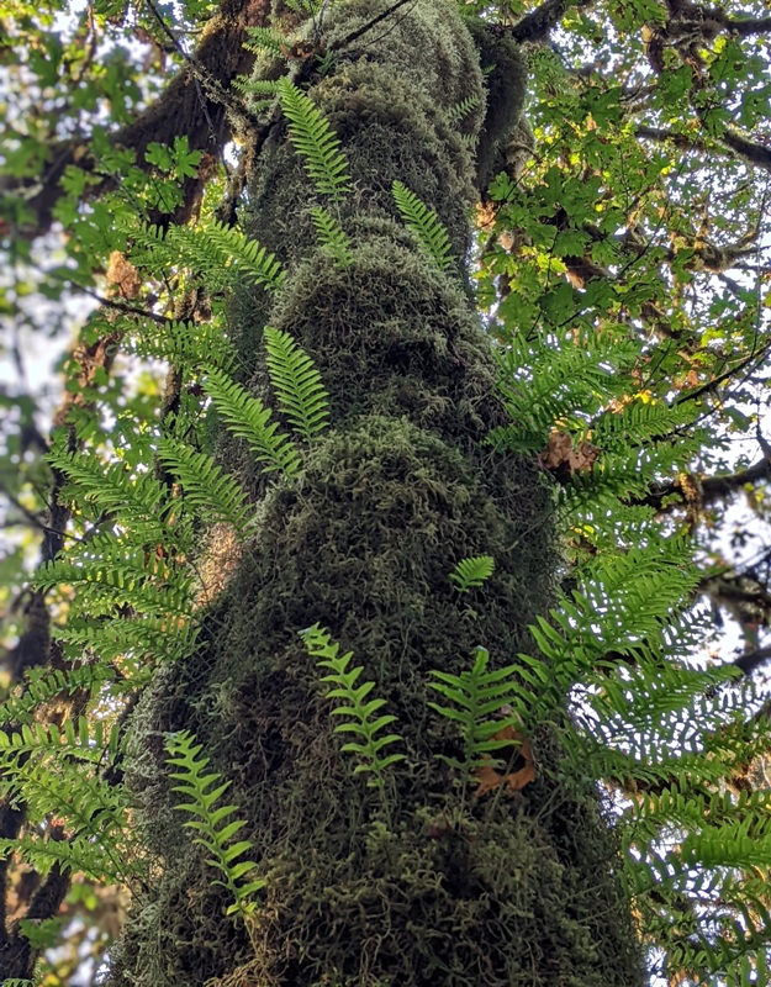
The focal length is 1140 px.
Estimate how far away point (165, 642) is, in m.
1.546
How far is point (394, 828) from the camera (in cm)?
119.6
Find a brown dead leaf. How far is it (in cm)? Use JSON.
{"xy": [508, 777], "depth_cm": 124.7}
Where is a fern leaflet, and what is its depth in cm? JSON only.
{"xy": [212, 822], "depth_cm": 120.3}
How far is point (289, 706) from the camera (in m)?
1.353
